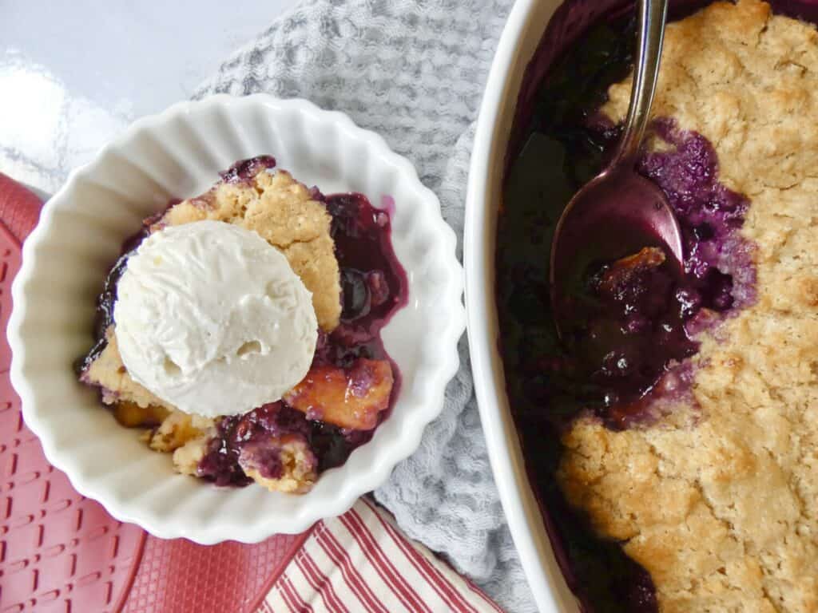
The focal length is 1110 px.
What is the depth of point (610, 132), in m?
0.286
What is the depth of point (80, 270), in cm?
31.4
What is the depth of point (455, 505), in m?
0.317
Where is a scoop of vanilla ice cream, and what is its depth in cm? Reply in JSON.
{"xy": [213, 318], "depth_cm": 27.9}
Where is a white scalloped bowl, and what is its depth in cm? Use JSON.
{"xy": [139, 196], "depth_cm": 32.4}
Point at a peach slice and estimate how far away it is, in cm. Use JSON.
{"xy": [344, 394], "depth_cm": 30.6}
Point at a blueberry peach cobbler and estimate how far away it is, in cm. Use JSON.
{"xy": [251, 330], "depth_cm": 28.4}
